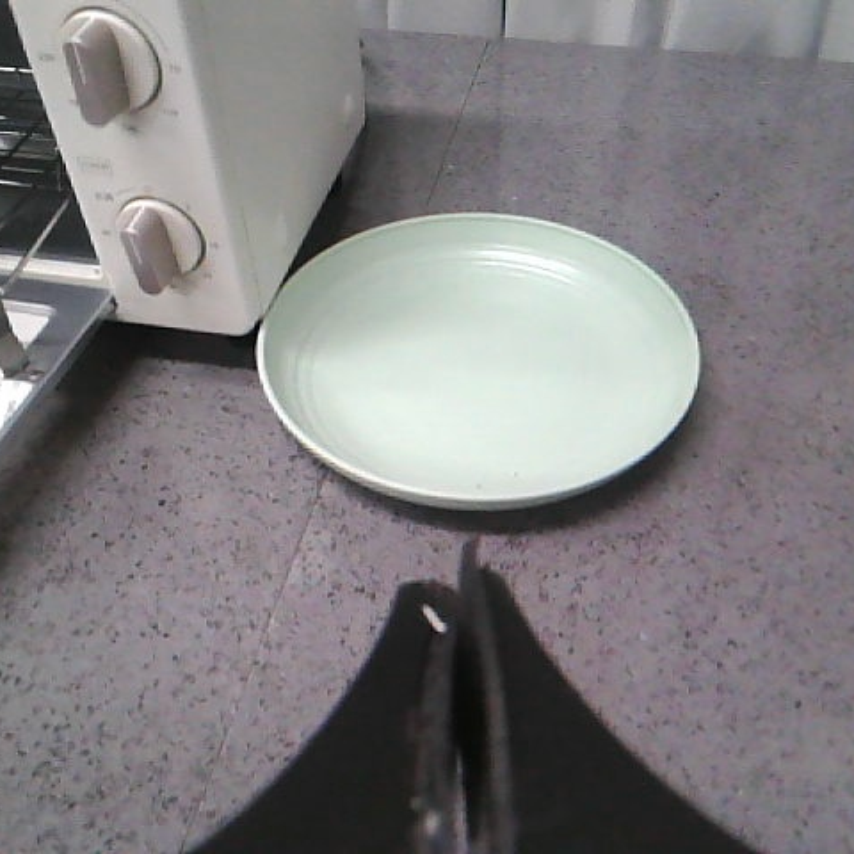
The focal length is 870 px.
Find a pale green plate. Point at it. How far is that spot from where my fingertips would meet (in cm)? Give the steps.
Where the fingertips would meet: pixel (459, 646), depth ≈ 11.7 cm
Pale green plate: pixel (479, 367), depth ≈ 41.3 cm
Ahead = object depth − fingertip depth = 41.3 − 11.7 = 29.6 cm
Right of the fingertips ≈ 1.7 cm
Down from the fingertips ≈ -5.0 cm
Distance = √(ahead² + right² + down²) = √(29.6² + 1.7² + (-5.0)²) = 30.1 cm
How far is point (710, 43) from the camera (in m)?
0.67
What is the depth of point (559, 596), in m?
0.33
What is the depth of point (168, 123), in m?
0.32
